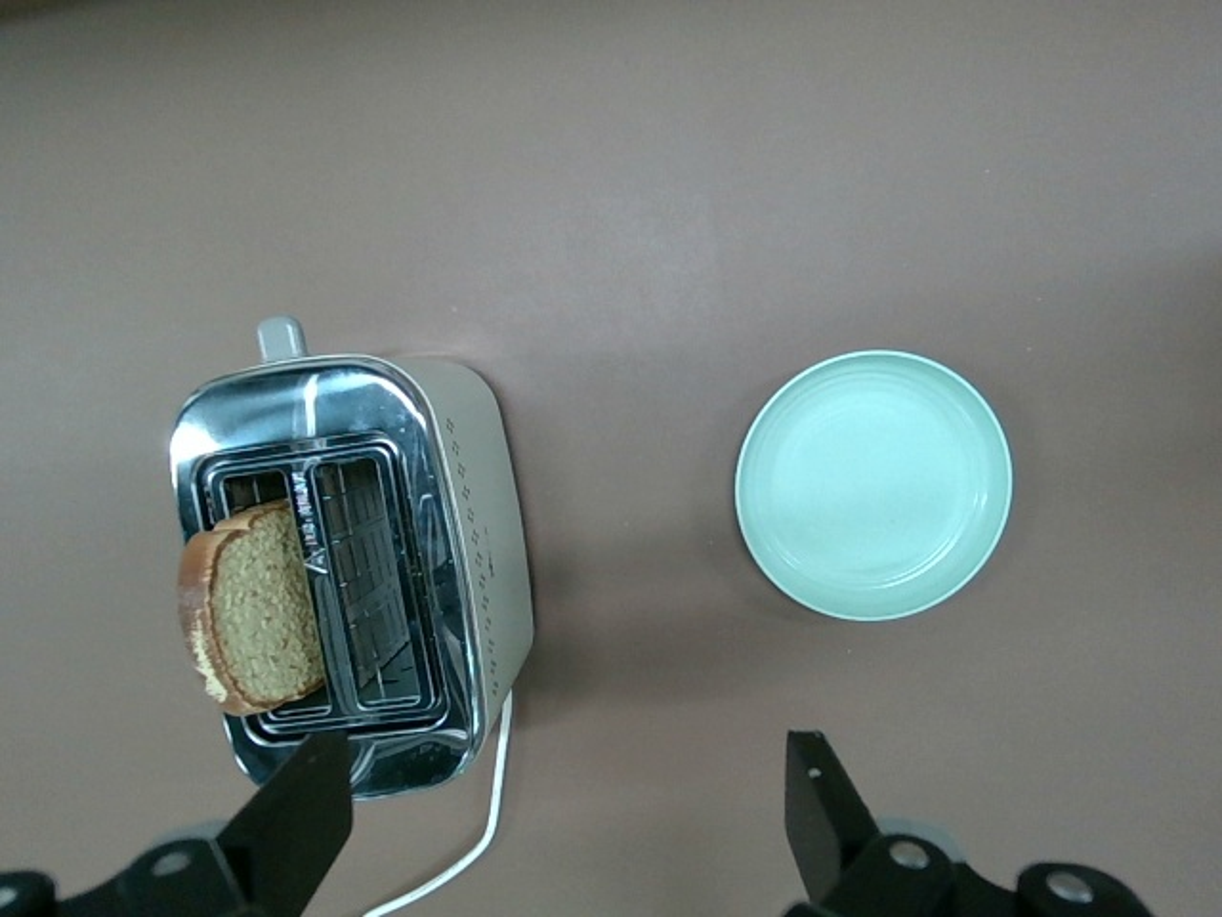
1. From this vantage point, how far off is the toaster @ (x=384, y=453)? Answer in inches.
That's 15in.
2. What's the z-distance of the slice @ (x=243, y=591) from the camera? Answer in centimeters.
About 38cm.
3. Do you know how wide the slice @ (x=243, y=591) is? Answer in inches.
My estimate is 3in.
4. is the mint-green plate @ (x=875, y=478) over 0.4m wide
Nope.
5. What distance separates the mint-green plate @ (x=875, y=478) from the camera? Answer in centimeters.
It's roughly 55cm from the lens.
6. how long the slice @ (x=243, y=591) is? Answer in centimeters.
Looks like 10cm.
